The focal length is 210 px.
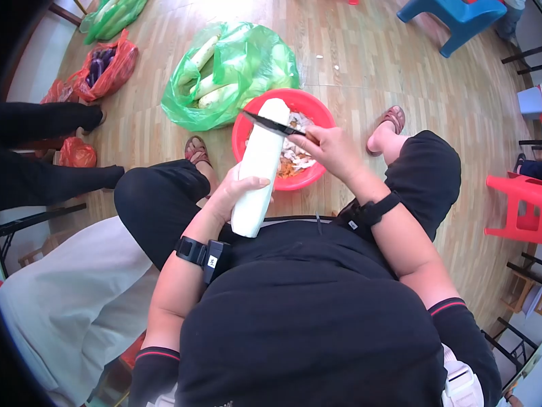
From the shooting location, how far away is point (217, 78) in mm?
554

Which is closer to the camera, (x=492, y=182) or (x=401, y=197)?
(x=401, y=197)

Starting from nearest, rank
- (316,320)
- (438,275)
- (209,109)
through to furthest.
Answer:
1. (316,320)
2. (438,275)
3. (209,109)

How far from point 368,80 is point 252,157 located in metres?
0.65

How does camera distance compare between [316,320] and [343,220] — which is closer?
[316,320]

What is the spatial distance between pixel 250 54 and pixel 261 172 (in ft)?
1.52

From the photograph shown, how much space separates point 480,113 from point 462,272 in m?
0.94

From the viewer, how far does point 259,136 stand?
0.35 meters

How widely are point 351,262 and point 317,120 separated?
551mm

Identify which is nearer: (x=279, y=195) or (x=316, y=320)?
(x=316, y=320)

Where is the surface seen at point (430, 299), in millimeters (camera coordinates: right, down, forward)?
(199, 127, 188)

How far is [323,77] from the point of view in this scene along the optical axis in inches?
26.13

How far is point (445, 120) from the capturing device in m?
0.65

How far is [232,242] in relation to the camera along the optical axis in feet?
1.13

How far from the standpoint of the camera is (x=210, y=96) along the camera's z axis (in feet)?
2.06

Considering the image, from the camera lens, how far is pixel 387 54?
62.1 centimetres

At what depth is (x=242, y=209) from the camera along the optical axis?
0.33 meters

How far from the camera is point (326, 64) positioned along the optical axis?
25.76 inches

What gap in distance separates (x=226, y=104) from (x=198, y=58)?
1.168 ft

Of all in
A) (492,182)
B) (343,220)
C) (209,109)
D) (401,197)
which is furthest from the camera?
(492,182)

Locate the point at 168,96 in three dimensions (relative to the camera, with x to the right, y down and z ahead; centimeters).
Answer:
(-31.9, -31.2, 50.9)

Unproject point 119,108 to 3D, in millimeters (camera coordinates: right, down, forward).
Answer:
(-723, -423, 702)

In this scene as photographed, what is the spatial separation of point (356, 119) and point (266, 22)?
0.58m
